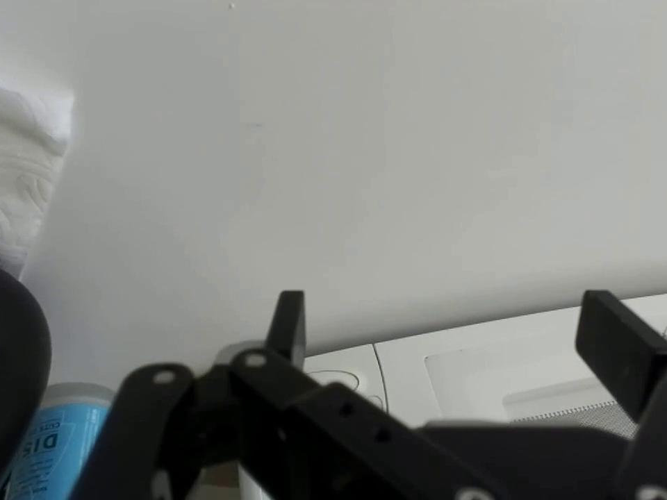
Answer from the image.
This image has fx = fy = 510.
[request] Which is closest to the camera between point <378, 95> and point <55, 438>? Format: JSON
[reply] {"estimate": "point <378, 95>"}
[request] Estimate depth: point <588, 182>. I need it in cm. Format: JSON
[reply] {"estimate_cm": 32.2}
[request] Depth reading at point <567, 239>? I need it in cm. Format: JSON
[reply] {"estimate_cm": 35.5}
